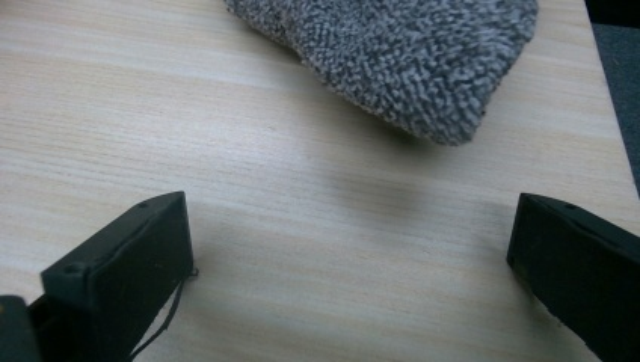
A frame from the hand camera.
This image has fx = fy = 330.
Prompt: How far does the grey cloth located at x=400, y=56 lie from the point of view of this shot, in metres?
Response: 0.077 m.

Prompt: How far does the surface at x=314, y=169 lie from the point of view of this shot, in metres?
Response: 0.111 m.

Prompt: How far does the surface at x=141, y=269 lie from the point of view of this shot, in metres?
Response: 0.063 m.

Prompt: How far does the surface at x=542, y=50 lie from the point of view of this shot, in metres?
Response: 0.138 m.

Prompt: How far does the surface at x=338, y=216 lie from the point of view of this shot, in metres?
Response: 0.104 m.

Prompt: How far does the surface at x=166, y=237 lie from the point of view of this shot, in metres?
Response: 0.071 m.

